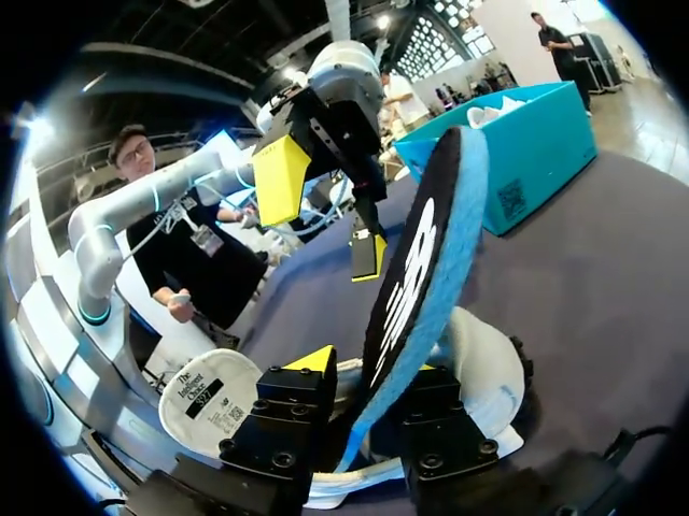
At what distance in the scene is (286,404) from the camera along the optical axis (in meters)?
0.067

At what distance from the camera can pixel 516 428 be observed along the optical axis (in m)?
0.100

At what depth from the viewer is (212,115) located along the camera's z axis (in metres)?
4.216

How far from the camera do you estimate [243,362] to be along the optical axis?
121mm

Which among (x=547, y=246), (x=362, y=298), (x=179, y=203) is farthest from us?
(x=179, y=203)

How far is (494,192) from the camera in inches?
9.03

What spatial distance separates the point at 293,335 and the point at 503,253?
38.0 cm

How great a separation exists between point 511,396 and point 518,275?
17.1 centimetres

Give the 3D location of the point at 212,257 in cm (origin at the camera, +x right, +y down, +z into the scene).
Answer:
(-59.1, -2.7, 77.4)

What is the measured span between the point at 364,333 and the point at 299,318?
0.643 feet

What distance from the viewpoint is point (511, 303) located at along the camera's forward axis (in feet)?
0.614

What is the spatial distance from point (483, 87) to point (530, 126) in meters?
7.524

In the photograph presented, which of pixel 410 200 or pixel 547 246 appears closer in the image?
pixel 547 246

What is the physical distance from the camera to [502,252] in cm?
24.2

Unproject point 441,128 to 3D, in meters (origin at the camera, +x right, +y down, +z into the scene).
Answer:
(0.217, -0.359, 0.493)

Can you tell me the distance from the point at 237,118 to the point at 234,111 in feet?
0.912

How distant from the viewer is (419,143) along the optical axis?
0.325 m

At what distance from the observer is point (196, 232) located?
73.5 centimetres

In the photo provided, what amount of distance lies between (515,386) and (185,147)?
739.2cm

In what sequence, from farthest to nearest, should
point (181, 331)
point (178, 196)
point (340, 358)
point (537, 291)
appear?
point (181, 331) → point (178, 196) → point (340, 358) → point (537, 291)

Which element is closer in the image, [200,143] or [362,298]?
[362,298]

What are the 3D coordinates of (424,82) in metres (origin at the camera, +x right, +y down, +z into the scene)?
(2.029, -5.705, 5.183)

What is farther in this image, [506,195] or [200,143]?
[200,143]
